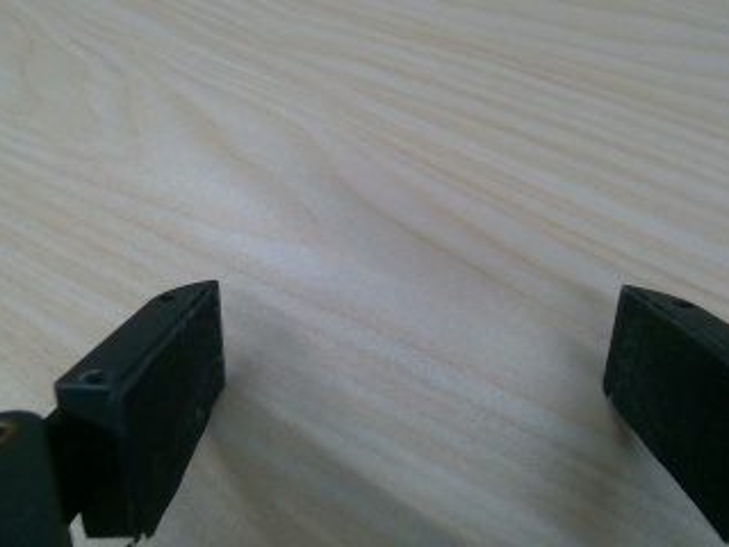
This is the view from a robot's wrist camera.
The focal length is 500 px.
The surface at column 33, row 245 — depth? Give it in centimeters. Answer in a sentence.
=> The surface at column 33, row 245 lies at roughly 12.0 cm from the camera.
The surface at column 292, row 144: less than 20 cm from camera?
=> yes
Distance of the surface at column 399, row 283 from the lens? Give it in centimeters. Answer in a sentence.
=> From where the picture was taken, the surface at column 399, row 283 is about 11.4 cm away.
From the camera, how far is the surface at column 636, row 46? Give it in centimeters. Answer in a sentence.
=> From the lens, the surface at column 636, row 46 is about 15.5 cm away.
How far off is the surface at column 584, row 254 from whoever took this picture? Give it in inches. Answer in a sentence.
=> The depth of the surface at column 584, row 254 is 4.7 in.
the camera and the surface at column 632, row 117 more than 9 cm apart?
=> yes
